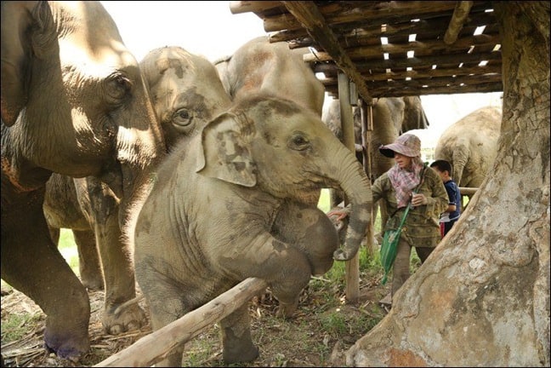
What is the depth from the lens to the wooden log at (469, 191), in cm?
566.8
